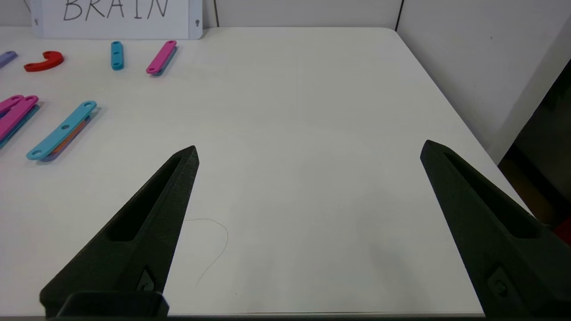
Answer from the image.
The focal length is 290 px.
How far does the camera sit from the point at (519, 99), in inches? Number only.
13.2
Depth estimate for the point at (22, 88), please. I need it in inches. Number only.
17.6
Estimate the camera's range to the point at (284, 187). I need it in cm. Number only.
29.6
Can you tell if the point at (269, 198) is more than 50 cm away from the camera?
No
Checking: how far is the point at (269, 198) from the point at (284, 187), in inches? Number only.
0.8
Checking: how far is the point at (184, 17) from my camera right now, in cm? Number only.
57.9
